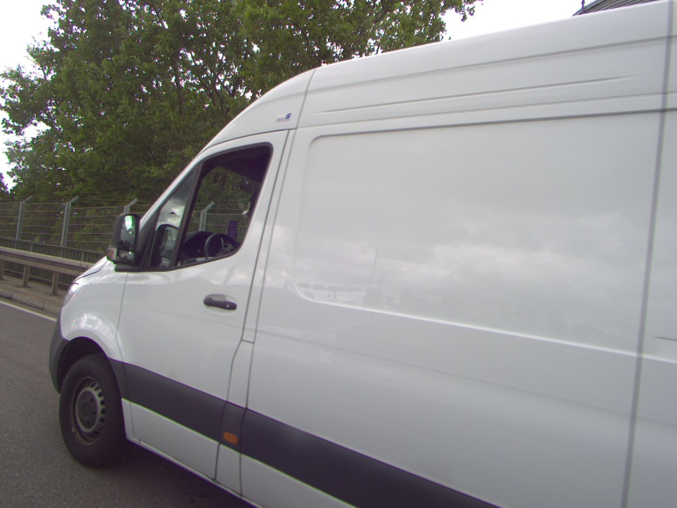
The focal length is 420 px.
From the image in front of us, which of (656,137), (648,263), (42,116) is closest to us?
(648,263)

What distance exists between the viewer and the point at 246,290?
6.91 ft

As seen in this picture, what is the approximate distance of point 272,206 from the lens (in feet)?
10.5

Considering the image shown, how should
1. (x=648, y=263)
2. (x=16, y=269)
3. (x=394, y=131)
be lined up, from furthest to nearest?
1. (x=16, y=269)
2. (x=394, y=131)
3. (x=648, y=263)

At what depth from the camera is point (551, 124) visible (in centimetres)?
159

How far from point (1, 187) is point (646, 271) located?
24.3 meters

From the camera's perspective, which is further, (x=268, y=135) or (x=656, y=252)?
(x=268, y=135)

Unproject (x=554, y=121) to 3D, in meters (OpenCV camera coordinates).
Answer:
(0.75, -0.44, 1.47)

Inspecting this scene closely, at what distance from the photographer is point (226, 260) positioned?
7.56 ft

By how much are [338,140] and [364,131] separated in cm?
14

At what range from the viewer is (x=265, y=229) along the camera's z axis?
2.93 m

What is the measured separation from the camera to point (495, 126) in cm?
158

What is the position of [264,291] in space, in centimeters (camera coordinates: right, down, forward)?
(-37, 18, 206)

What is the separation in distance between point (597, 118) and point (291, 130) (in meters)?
1.38

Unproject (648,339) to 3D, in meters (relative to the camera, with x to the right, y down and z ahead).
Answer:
(0.90, 0.24, 1.23)

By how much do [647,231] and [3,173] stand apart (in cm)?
2458

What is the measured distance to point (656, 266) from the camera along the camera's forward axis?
133 centimetres

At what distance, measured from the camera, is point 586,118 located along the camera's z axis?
1.44 metres

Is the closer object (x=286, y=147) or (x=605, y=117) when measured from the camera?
(x=605, y=117)

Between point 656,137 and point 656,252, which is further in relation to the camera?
point 656,137

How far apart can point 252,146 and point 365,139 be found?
0.71m

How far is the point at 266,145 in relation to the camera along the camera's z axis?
2.26m

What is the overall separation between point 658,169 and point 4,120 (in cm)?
2464
